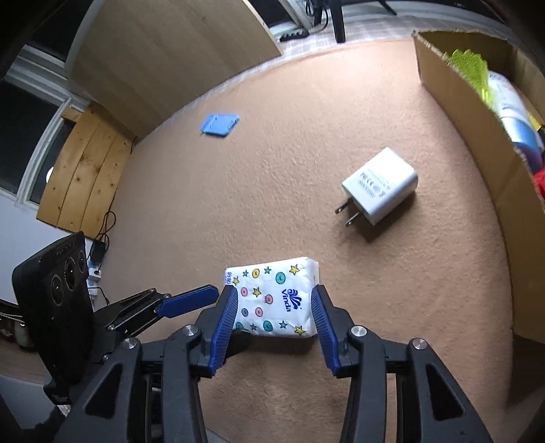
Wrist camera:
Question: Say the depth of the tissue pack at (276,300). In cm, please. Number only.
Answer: 13.7

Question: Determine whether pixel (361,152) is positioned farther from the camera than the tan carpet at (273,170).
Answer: No

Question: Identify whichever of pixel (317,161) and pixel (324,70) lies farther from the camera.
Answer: pixel (324,70)

